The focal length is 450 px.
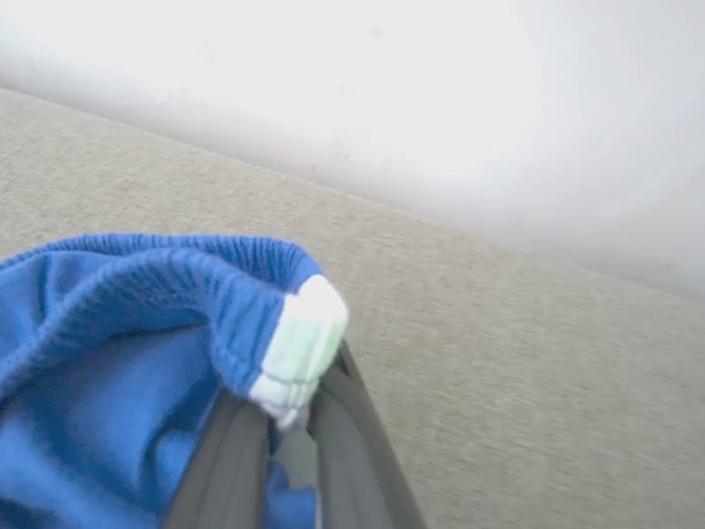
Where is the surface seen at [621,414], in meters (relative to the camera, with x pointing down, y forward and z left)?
(0.065, 0.208, -0.115)

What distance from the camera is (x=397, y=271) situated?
23.0 centimetres

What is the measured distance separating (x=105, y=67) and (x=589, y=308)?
406 millimetres

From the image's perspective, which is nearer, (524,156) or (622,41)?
(622,41)

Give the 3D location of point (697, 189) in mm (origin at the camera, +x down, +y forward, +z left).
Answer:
(-49, 312, -222)

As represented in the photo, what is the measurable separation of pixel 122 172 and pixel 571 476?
25.8 centimetres

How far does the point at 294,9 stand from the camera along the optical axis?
277 mm

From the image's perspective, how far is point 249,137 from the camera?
38.6 cm

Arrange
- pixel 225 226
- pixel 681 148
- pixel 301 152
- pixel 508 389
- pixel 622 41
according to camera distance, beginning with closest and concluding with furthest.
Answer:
1. pixel 508 389
2. pixel 225 226
3. pixel 622 41
4. pixel 681 148
5. pixel 301 152

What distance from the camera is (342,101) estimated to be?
1.078 ft

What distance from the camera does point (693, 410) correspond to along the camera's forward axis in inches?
8.59

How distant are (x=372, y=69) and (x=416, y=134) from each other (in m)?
0.061

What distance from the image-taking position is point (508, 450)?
0.188 metres

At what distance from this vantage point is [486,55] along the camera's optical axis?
273 millimetres

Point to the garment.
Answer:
(35,397)

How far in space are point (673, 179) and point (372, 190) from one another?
210 millimetres

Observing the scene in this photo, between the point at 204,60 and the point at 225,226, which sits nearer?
the point at 225,226

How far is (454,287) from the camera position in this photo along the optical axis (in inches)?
9.08
